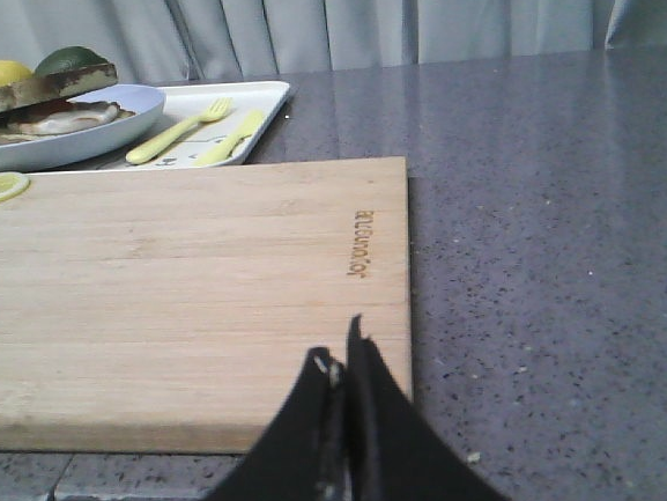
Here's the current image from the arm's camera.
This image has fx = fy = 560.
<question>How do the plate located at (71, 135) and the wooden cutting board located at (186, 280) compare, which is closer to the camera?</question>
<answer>The wooden cutting board</answer>
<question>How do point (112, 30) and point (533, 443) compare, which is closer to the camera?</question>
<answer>Point (533, 443)</answer>
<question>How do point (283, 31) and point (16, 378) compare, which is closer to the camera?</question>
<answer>Point (16, 378)</answer>
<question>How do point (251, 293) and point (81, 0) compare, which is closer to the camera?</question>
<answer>Point (251, 293)</answer>
